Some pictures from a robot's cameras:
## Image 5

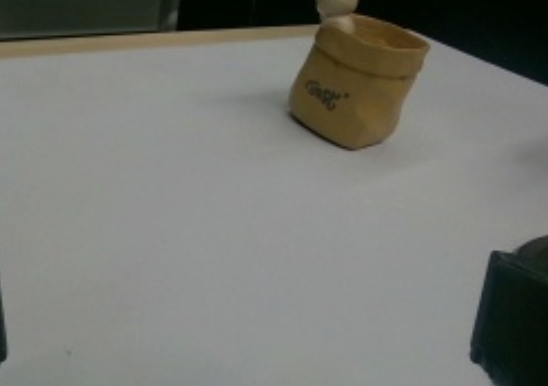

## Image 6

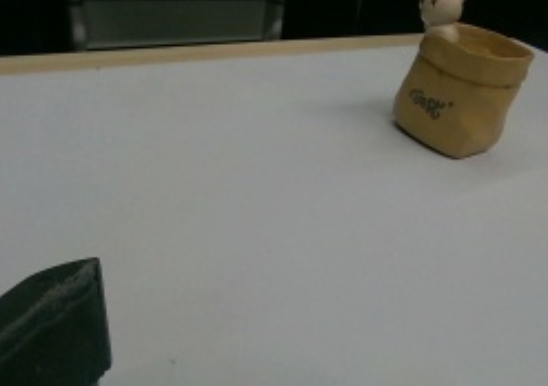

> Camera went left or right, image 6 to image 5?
right
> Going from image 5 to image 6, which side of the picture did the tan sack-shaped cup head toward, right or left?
right
